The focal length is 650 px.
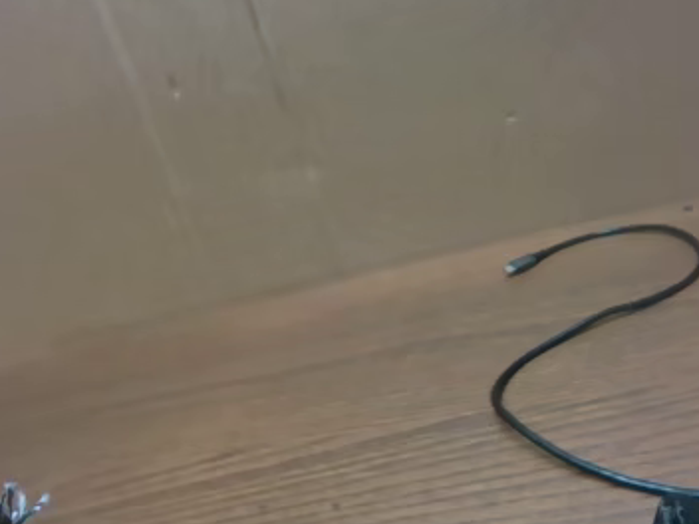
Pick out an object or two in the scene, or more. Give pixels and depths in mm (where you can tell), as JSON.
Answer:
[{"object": "brown cardboard wall", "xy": [304, 94], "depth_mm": 596}, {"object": "long cable", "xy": [501, 403]}]

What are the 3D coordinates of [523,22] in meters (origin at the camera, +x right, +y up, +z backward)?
(0.144, 0.198, -0.543)

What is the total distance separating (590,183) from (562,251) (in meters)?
0.075

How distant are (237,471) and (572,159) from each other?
0.392m

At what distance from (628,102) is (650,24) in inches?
2.43

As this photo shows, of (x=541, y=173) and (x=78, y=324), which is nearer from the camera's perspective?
(x=541, y=173)

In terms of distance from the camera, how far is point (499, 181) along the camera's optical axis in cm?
60.0

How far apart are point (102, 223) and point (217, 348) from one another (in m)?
0.203

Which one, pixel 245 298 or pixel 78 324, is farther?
pixel 78 324

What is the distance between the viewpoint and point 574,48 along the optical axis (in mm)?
544

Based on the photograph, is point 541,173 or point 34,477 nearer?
point 34,477

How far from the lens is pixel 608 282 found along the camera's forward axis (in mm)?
489

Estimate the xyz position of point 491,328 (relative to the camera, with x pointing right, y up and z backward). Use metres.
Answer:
(0.106, -0.050, -0.483)

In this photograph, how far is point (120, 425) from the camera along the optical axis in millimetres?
528

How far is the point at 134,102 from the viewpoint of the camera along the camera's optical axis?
2.051 feet

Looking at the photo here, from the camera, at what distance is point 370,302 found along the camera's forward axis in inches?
23.12

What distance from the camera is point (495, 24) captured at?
21.55 inches

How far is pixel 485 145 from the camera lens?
1.933ft
